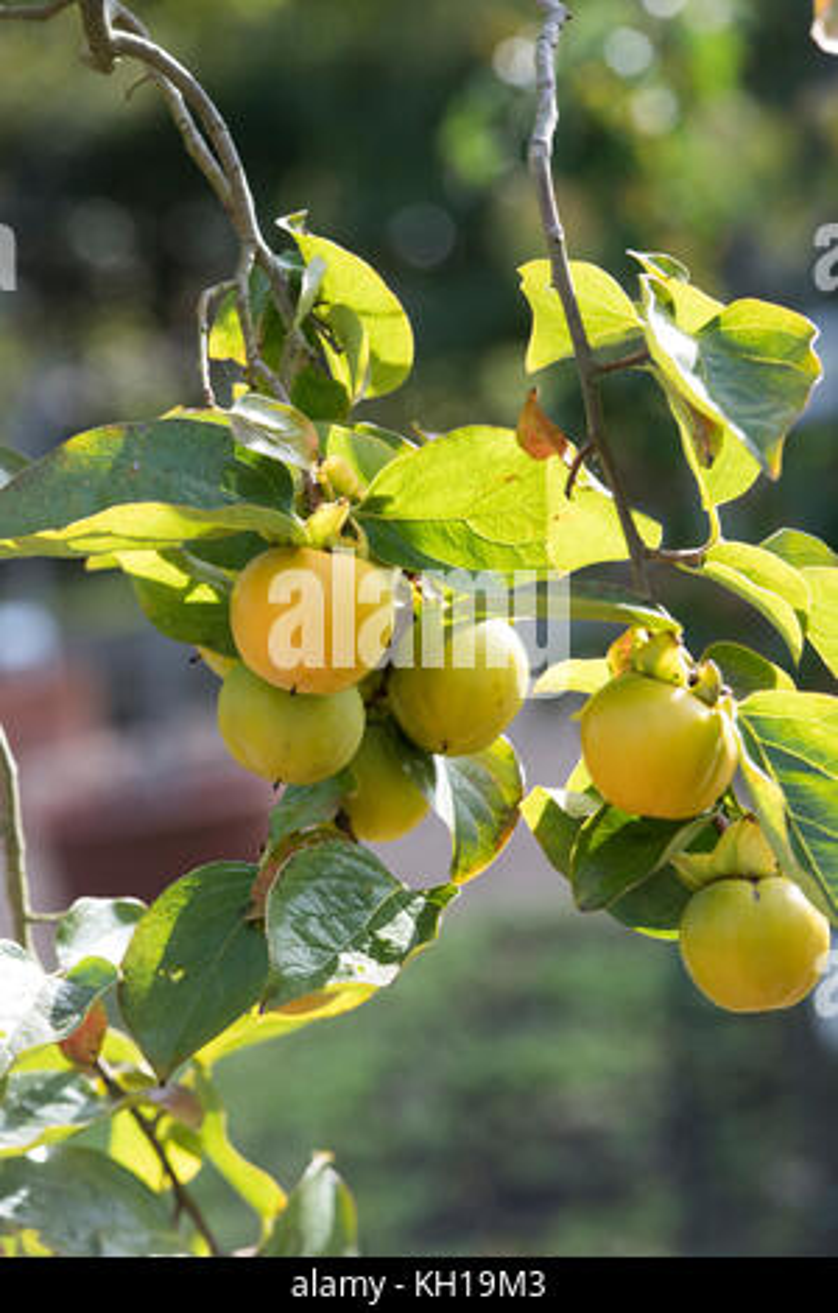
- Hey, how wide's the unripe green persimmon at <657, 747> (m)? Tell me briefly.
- Maybe 0.053 metres.
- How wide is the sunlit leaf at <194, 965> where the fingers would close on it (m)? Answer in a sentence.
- It's about 0.050 metres across.
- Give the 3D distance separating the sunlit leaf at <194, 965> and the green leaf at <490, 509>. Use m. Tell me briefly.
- Around 0.202 metres.
